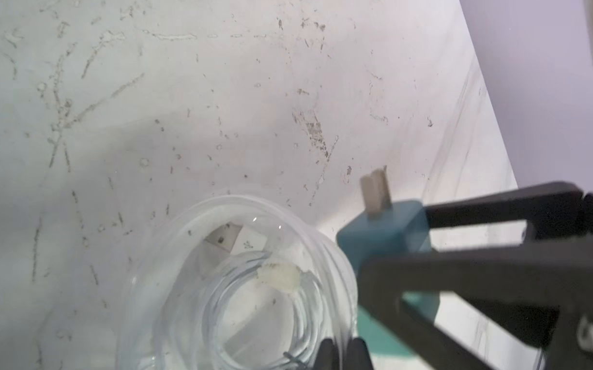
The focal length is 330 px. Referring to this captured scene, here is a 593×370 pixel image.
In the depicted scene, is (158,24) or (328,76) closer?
(158,24)

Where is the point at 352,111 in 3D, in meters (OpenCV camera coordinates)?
(0.044, -0.052, 0.241)

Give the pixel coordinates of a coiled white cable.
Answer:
(218, 353)

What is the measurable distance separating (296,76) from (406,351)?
0.162 metres

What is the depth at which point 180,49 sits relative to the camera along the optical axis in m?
0.171

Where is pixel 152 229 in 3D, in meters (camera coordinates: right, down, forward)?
(-0.059, 0.017, 0.150)

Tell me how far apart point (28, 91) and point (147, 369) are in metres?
0.107

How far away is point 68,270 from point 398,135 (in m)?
0.231

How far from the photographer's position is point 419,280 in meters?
0.095

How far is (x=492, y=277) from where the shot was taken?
0.265ft

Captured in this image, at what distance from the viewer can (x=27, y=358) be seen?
0.401ft

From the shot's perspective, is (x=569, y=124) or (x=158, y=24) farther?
(x=569, y=124)

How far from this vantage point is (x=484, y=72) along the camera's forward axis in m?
0.472

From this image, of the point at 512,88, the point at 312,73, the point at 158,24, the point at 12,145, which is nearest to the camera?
the point at 12,145

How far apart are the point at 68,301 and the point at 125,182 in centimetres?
4.4

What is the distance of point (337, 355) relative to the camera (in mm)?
88

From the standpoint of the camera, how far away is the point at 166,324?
147 millimetres

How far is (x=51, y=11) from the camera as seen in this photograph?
0.469 feet
